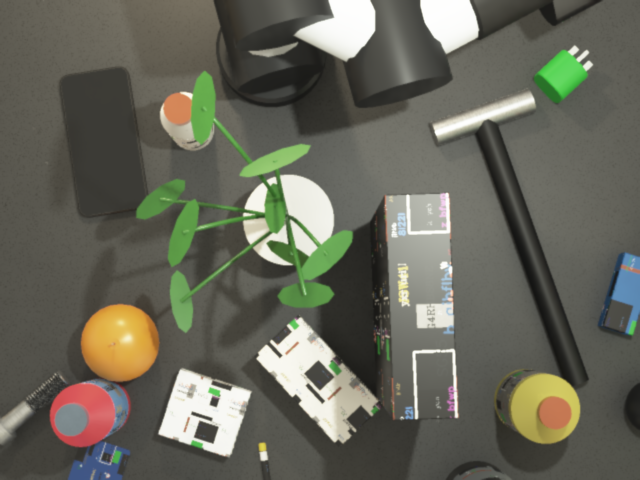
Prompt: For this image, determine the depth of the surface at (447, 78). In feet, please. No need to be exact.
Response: 3

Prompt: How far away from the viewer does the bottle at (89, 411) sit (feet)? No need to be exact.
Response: 4

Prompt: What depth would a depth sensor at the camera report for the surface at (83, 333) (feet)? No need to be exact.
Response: 4

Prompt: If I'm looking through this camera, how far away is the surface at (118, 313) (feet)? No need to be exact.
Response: 4

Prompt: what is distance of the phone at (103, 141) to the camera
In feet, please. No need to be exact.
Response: 4

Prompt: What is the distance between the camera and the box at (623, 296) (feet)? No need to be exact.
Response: 4

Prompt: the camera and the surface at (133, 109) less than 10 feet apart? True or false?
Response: True.

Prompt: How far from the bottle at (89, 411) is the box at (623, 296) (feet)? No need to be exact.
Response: 2

